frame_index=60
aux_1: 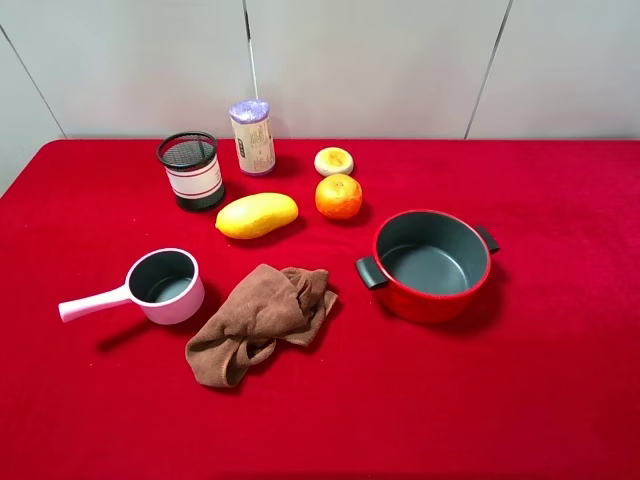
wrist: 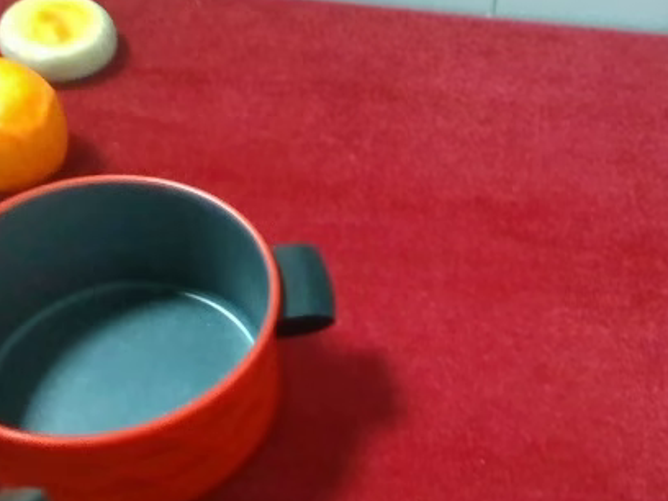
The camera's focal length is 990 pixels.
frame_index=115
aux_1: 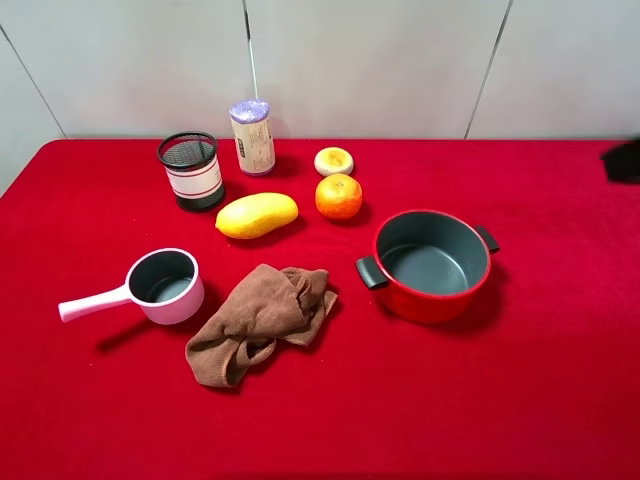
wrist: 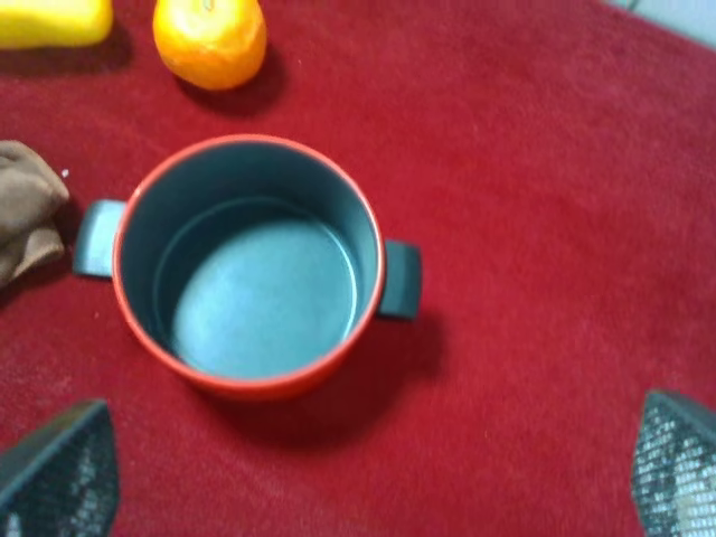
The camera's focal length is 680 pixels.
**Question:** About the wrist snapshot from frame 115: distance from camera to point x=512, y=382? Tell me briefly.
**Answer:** Roughly 43.1 centimeters from the viewpoint.

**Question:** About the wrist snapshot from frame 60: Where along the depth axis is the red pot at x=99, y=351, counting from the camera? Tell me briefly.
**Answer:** The depth is 48.1 centimeters.

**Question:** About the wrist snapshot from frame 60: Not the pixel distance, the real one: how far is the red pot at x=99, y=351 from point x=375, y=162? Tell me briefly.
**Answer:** Best guess: 19.4 centimeters.

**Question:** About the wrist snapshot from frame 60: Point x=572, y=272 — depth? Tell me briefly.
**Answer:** It's 52.0 centimeters away.

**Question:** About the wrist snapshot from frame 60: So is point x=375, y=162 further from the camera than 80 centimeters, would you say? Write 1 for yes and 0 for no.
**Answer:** 0

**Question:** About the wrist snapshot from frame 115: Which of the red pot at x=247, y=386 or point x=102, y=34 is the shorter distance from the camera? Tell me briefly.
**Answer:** The red pot at x=247, y=386 is nearer the lens.

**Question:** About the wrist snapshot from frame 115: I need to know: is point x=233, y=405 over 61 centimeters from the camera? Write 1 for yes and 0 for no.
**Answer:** 0

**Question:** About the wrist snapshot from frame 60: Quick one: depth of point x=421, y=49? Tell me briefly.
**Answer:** Its depth is about 65.5 centimeters.

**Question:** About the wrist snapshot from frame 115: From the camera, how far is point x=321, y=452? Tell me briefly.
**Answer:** Looks like 40.6 centimeters.

